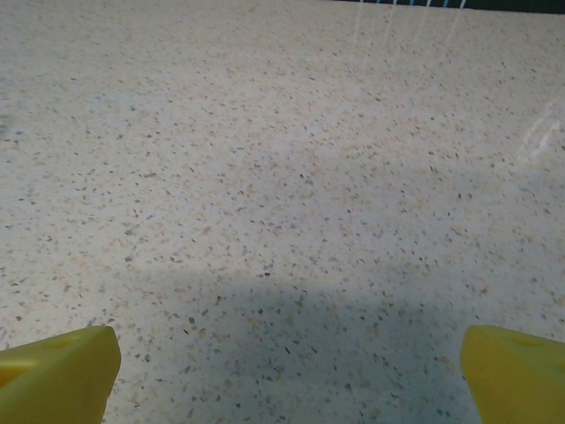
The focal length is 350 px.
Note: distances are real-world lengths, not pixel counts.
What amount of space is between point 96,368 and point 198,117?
8.07 inches

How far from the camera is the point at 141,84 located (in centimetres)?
28.1

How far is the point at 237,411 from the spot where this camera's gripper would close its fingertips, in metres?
0.07

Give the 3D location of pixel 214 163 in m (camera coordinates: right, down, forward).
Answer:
(-0.046, -0.034, 0.228)

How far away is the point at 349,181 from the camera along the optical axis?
0.726 feet

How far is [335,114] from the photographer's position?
0.26m

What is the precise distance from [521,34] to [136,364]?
17.41 inches

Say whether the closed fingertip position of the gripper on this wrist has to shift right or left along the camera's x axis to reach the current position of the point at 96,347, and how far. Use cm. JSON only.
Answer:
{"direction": "left", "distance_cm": 4.8}

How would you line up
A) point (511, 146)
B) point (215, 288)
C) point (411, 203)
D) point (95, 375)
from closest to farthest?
point (95, 375), point (215, 288), point (411, 203), point (511, 146)

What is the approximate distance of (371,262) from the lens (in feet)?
0.61

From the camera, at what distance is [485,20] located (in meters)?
0.37

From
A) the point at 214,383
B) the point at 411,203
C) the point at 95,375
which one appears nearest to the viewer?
the point at 95,375

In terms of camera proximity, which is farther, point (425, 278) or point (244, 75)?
point (244, 75)

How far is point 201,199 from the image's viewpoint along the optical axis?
0.21m

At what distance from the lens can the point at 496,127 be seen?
25.8cm

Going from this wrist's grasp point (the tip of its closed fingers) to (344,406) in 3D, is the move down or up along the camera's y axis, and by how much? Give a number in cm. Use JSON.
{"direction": "down", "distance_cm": 4.6}

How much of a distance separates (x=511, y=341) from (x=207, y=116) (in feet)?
0.77

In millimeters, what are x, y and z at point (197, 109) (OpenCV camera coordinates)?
(-66, -80, 262)

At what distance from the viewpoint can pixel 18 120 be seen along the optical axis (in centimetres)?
25.0

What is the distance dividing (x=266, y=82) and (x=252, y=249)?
16.1 centimetres

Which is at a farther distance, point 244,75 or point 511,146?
point 244,75

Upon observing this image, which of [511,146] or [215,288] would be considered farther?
[511,146]

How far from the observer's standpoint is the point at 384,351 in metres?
0.16

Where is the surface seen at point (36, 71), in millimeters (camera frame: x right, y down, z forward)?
(-208, -121, 288)

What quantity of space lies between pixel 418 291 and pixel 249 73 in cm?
22.1

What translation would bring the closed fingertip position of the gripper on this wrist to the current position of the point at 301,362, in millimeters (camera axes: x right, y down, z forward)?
(7, 31, 61)

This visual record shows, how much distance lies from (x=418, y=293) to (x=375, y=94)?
17.4 centimetres
